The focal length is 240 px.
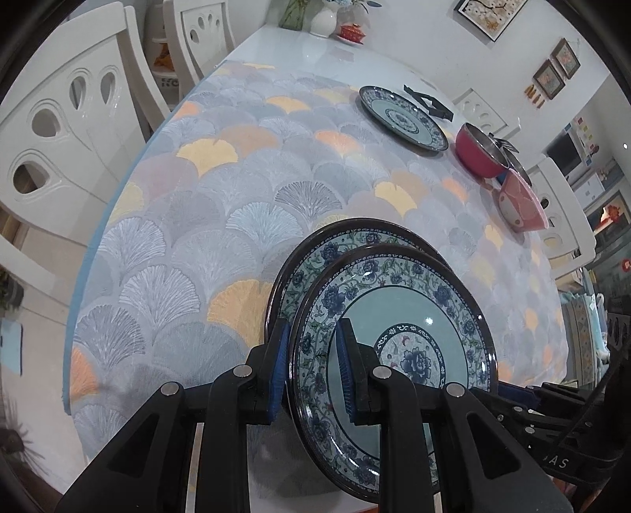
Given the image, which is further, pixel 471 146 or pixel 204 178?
pixel 471 146

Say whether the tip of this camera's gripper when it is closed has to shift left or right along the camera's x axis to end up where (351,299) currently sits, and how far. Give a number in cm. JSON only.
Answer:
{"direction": "right", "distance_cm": 2.4}

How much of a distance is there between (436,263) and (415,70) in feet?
3.750

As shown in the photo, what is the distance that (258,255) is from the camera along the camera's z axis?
163 millimetres

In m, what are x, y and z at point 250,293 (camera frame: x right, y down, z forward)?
(-0.040, 0.019, 0.150)

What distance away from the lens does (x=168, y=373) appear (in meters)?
0.112

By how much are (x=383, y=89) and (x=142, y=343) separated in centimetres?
49.9

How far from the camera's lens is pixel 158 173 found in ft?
0.527

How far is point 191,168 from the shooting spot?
0.174m

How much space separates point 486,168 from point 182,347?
18.93 inches

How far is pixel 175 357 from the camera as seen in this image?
0.118 metres

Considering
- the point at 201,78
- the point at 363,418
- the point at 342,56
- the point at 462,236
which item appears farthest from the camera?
the point at 342,56

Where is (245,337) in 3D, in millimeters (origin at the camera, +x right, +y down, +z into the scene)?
(-41, 45, 138)

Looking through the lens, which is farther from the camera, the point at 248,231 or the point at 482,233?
the point at 482,233

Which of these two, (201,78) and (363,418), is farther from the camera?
(201,78)

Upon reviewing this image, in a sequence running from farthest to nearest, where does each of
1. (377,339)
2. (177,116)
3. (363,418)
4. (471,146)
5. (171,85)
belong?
(171,85)
(471,146)
(177,116)
(377,339)
(363,418)

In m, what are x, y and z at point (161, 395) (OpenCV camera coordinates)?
(-0.049, 0.042, 0.058)

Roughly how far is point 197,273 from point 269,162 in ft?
0.391

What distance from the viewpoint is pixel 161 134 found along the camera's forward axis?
176 millimetres

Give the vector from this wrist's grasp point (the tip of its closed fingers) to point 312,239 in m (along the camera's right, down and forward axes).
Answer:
(0.000, -0.050, 0.027)

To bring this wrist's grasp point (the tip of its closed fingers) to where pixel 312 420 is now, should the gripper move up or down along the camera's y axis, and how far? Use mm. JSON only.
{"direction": "down", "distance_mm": 39}

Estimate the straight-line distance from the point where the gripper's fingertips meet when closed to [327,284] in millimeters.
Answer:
25

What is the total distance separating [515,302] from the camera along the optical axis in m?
0.246

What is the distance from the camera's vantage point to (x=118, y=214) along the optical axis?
13.5 centimetres

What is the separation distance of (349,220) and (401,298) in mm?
68

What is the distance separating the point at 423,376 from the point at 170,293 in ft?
0.580

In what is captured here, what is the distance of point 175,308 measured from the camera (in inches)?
5.10
